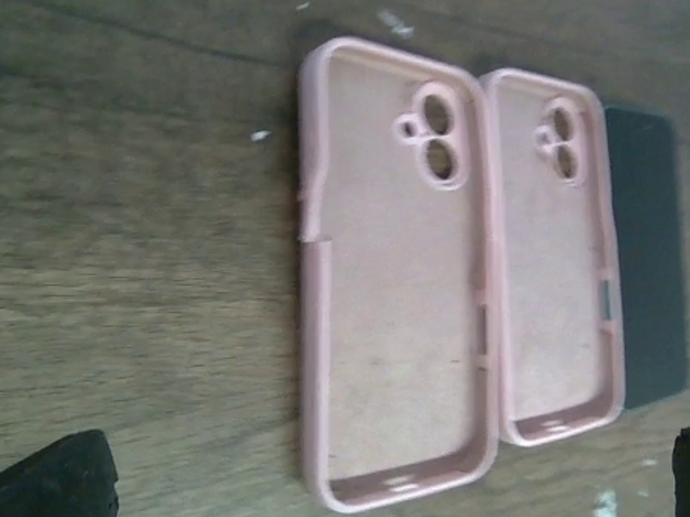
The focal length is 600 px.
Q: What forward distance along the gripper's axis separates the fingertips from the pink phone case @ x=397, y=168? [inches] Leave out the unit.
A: 5.3
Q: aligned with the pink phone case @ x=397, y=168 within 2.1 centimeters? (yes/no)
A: yes
